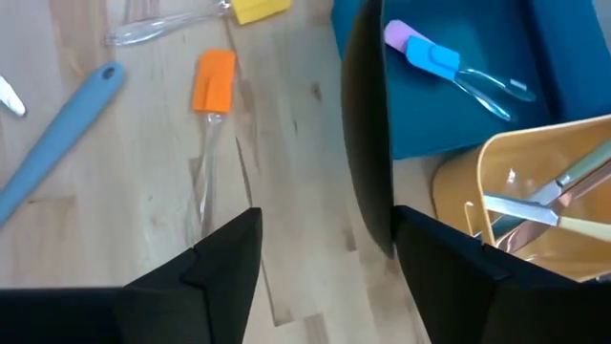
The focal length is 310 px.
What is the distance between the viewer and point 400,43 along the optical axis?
315 mm

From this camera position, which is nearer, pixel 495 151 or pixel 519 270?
pixel 519 270

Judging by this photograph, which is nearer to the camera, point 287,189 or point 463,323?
point 463,323

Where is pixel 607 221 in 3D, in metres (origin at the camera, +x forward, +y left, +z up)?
(0.321, -0.317, -0.054)

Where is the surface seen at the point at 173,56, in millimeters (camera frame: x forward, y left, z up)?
(277, 117, 101)

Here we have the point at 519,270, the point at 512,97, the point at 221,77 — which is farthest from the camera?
the point at 512,97

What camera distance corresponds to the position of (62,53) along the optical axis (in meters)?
0.257

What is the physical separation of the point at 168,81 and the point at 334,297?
0.241 meters

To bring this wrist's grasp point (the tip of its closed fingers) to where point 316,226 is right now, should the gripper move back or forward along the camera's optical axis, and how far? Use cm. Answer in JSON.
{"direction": "forward", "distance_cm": 17.3}

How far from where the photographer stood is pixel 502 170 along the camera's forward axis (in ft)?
1.071

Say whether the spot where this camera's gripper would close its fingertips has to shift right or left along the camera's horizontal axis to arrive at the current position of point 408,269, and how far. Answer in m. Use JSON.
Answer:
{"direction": "right", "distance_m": 0.021}

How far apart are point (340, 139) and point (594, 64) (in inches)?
10.55

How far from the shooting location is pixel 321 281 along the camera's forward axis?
0.276 metres

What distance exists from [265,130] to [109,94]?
131mm

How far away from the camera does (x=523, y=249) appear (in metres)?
0.318

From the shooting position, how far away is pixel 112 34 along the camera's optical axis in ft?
0.881

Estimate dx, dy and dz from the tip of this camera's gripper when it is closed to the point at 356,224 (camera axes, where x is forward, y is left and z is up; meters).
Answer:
(0.181, -0.038, -0.032)

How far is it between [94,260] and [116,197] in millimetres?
51

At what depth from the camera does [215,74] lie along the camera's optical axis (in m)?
0.277

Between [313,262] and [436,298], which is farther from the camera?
[313,262]

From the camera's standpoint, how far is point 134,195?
25.4 centimetres

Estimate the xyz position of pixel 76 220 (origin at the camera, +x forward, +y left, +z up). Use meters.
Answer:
(0.242, 0.179, -0.040)

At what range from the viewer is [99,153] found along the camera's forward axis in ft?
0.829

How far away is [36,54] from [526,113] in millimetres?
480

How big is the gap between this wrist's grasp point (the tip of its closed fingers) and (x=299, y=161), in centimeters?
18.1

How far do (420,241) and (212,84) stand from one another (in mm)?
239

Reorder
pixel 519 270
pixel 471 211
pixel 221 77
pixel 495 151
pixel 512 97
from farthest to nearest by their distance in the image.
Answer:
pixel 512 97
pixel 495 151
pixel 221 77
pixel 471 211
pixel 519 270
